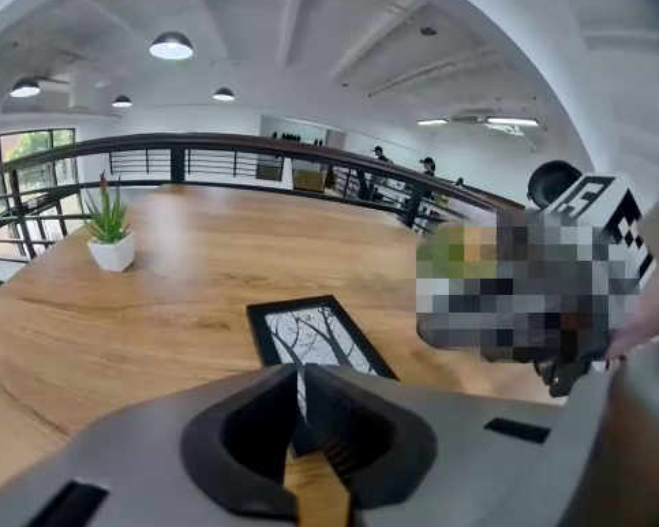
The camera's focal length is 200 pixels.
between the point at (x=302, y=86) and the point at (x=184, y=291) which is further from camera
the point at (x=302, y=86)
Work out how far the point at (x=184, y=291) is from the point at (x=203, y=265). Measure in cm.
6.5 cm
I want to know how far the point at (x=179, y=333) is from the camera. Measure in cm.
16.3 cm
